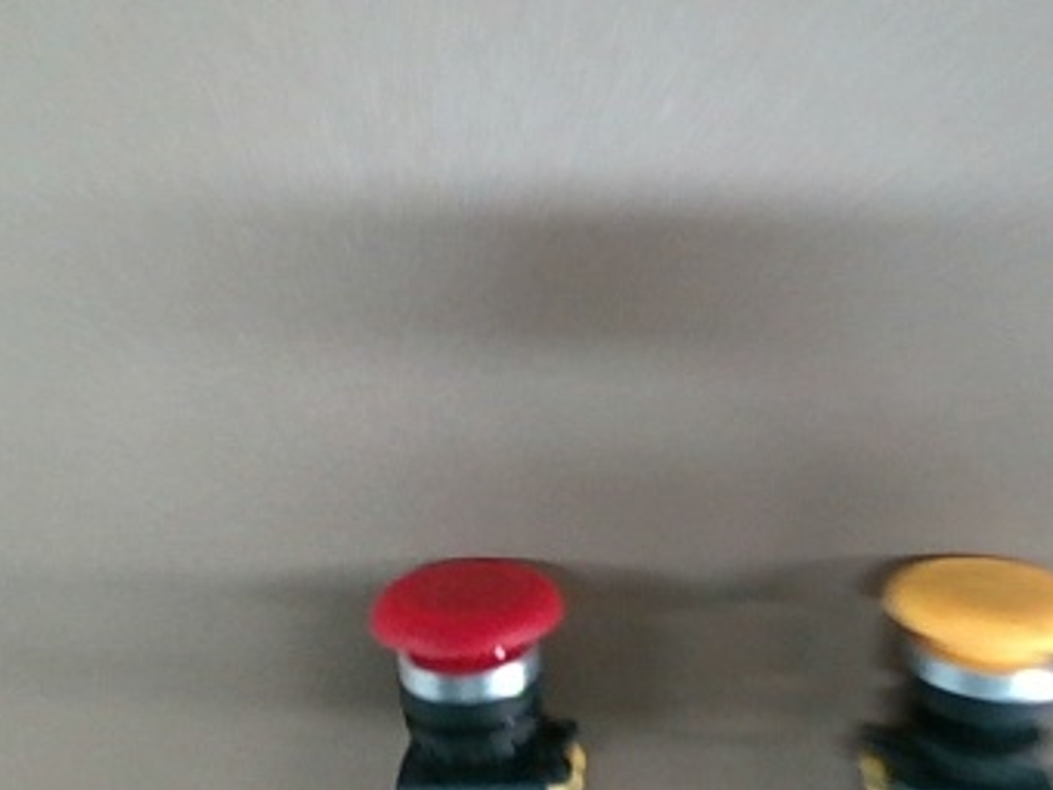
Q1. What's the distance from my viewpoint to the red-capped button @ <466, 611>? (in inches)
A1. 9.6 inches

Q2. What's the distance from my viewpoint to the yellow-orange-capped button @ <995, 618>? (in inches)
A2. 9.4 inches

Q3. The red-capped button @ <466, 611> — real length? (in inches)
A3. 1.6 inches

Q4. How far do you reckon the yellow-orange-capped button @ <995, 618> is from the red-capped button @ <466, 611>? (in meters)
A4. 0.106 meters

